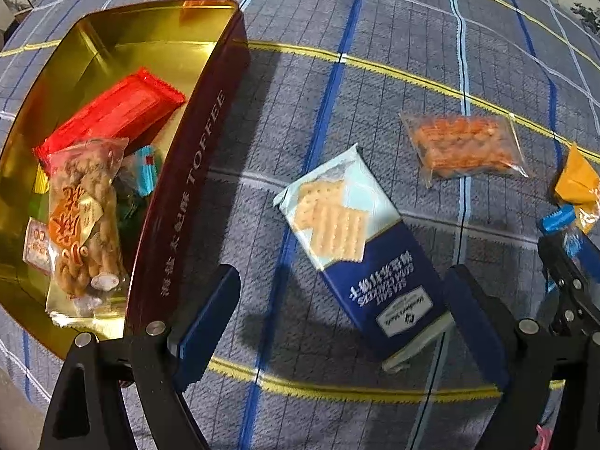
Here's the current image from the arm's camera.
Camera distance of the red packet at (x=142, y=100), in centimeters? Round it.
15 cm
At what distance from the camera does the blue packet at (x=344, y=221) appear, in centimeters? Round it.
15 cm
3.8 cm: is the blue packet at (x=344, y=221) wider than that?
yep
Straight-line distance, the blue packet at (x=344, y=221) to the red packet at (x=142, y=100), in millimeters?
157 mm
